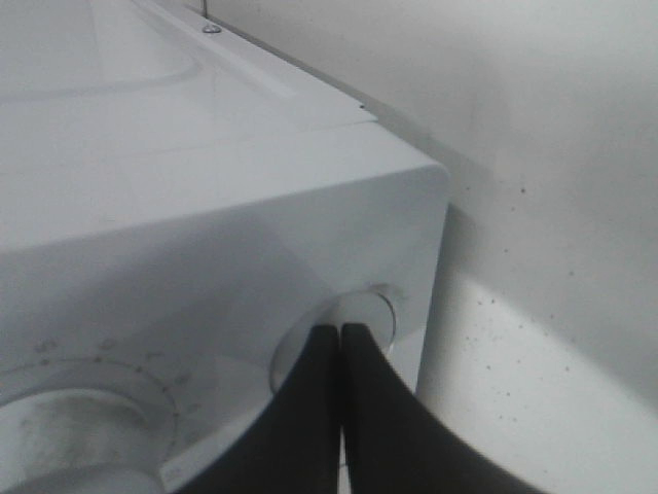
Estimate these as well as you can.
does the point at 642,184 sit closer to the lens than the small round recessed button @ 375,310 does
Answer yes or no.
Yes.
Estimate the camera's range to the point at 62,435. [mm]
84 mm from the camera.
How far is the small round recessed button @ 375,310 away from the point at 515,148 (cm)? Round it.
The distance is about 5 cm.
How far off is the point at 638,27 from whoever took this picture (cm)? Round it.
Looks like 9 cm.
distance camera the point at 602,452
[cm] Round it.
It's about 11 cm away.
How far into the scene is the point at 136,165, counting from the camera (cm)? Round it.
Looks like 10 cm.
